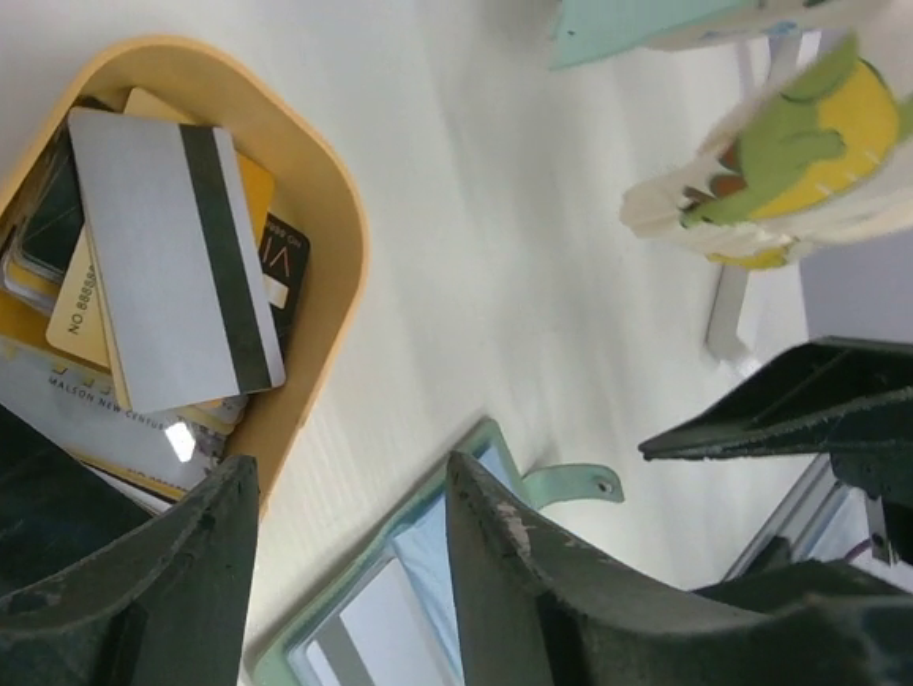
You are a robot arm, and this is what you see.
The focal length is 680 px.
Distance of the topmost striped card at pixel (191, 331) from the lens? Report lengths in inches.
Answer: approximately 7.9 in
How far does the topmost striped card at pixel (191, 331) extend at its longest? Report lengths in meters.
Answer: approximately 0.084 m
